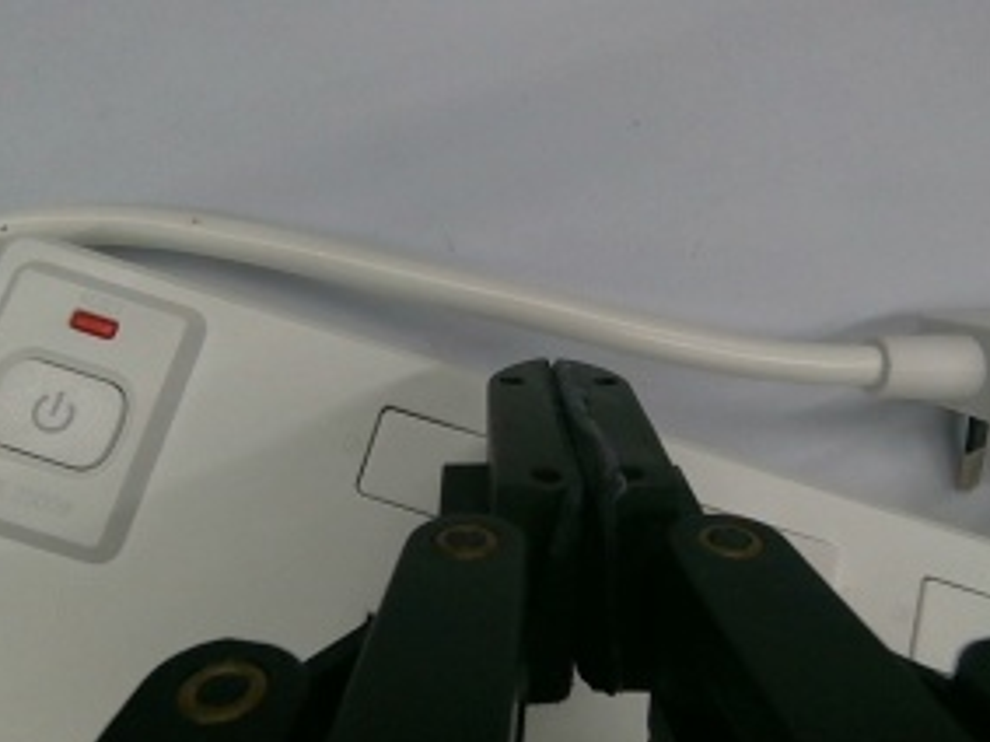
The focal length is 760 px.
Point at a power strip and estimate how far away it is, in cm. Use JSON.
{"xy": [162, 495], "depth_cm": 10.9}
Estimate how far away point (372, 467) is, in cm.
11.2
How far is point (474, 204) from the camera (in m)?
0.149
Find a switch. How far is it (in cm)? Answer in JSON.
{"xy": [54, 411], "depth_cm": 10.7}
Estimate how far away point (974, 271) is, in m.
0.158
